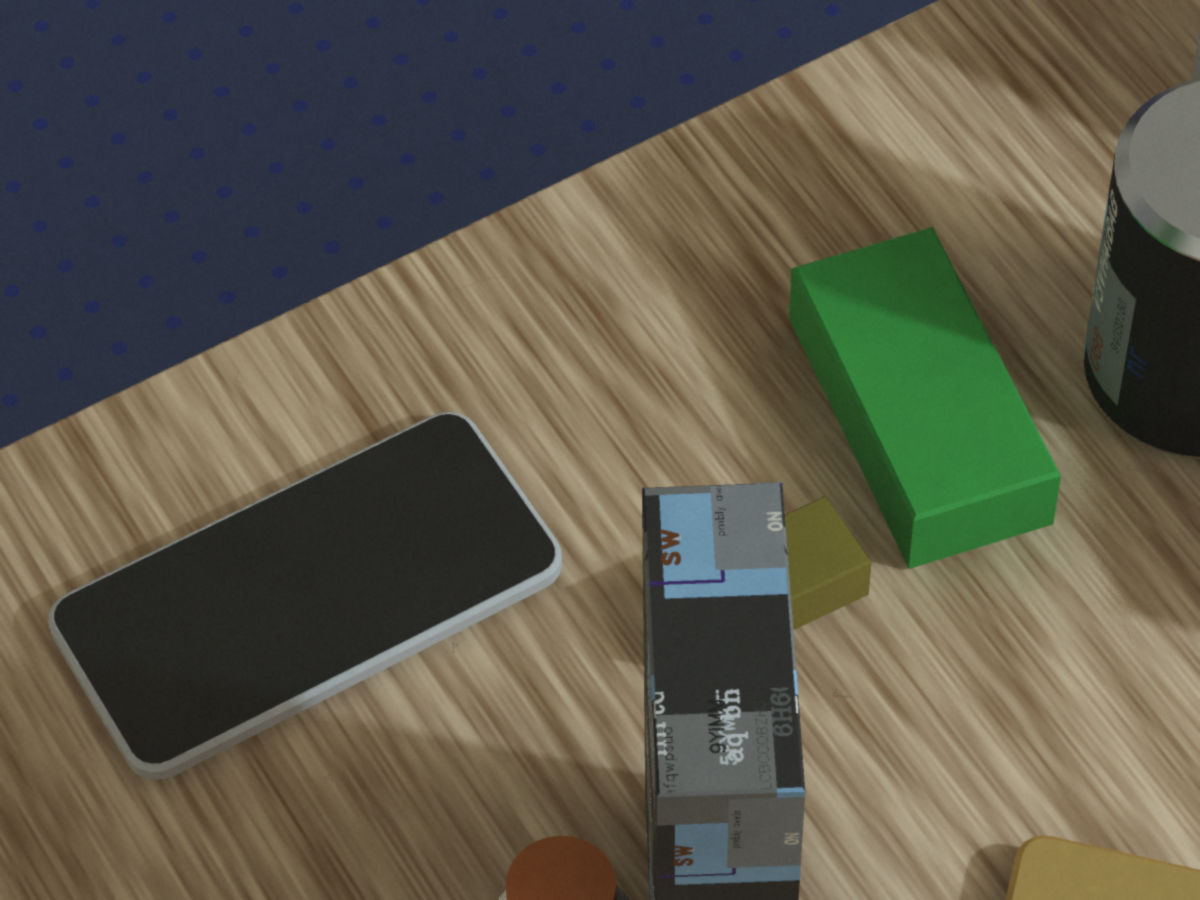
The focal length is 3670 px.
is the box seen at <720, 695> more distant from the lens than the phone seen at <303, 594>
no
is the block seen at <923, 397> more distant from the lens than the spot at <41, 382>
no
is the spot at <1087, 844> more distant from the lens than the spot at <459, 73>
no
is the spot at <80, 408> more distant from the lens than the spot at <1149, 137>
yes
Report the depth value at the spot at <972, 471>.
roughly 114.7 centimetres
How far is the block seen at <923, 397> from the phone seen at <303, 594>?
roughly 20.6 centimetres
